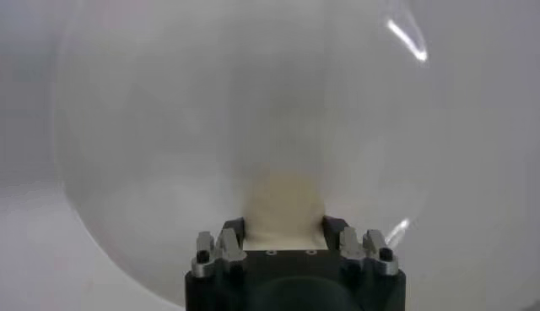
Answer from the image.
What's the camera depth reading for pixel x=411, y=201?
It's about 28.4 cm away.
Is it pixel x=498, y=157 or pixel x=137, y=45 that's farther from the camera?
That's pixel x=498, y=157.
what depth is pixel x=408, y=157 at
About 27.2 cm from the camera.
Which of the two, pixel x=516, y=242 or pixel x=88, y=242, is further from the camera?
I'd go with pixel x=516, y=242.
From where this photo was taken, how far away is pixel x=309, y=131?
Roughly 24.7 cm from the viewpoint.
